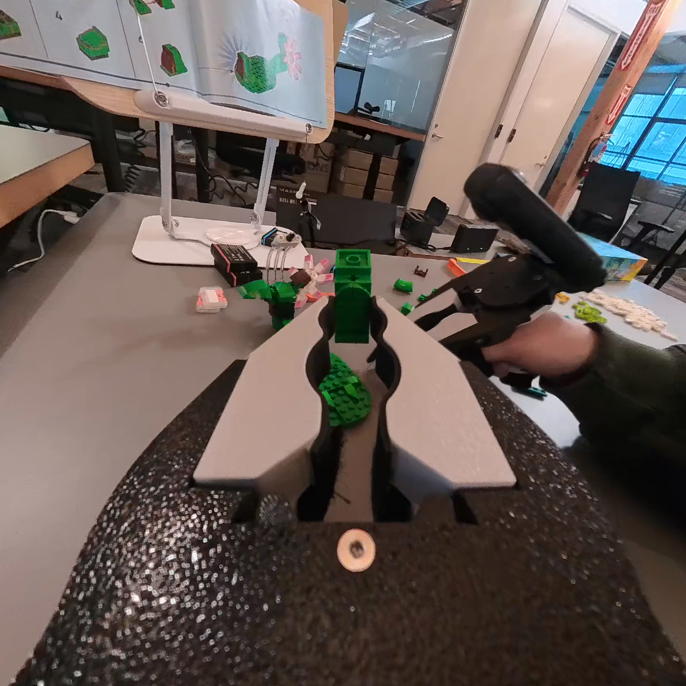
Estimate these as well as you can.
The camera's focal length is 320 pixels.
1. Is the instruction booklet at (122, 19) in excess of 11 centimetres from the lens? Yes or no?
Yes.
2. What's the as-the-crow-flies distance from the grey counter at (98, 362) to the surface at (267, 160)? Say it as you would aloud.
Thirty-six centimetres.
3. Estimate the distance between the camera and the surface at (494, 104). Say it as you would aloud.
Three hundred seventy-six centimetres.
